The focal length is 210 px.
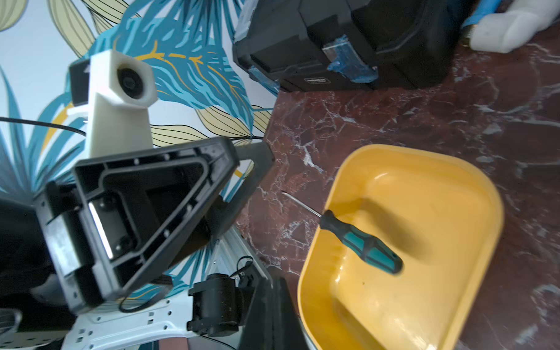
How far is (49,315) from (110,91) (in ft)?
0.57

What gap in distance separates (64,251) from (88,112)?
82 millimetres

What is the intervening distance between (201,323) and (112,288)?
302 millimetres

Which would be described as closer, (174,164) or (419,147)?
(174,164)

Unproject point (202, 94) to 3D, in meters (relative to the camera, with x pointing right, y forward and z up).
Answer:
(-0.218, 0.572, 0.211)

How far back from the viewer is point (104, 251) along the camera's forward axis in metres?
0.10

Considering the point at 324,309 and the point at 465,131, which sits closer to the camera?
the point at 465,131

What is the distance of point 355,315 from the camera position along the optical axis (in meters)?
0.29

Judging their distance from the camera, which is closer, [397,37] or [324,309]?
[397,37]

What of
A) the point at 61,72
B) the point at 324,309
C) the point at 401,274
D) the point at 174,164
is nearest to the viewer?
the point at 174,164

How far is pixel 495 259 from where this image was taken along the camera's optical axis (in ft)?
0.68

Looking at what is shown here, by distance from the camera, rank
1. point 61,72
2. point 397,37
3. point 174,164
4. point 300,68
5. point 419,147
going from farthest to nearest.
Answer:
point 61,72, point 300,68, point 419,147, point 397,37, point 174,164

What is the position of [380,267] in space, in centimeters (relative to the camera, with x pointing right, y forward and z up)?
(11.1, 23.6, -9.5)

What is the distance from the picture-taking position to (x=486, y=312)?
20.5cm

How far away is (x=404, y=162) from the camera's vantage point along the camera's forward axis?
10.19 inches

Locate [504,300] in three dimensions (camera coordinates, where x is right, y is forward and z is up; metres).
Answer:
(0.206, 0.199, -0.107)

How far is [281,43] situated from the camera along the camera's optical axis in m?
0.32

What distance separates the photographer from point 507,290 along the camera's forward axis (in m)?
0.20

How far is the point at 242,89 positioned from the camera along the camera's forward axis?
626 mm

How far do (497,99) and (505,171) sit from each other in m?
0.08

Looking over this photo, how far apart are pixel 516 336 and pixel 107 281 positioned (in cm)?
31.3

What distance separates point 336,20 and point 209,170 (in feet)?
0.74

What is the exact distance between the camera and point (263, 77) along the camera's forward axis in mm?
471
